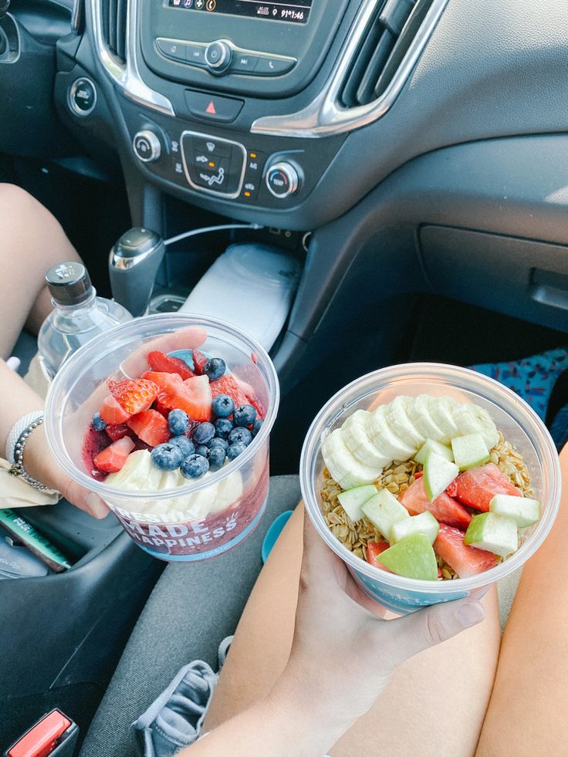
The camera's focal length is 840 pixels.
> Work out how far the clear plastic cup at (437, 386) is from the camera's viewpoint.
It's about 18 in away.
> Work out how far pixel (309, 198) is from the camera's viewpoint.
It's about 20 in away.
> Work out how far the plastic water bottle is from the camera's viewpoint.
It's about 21 in away.
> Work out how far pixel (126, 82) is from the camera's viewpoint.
It's about 22 in away.
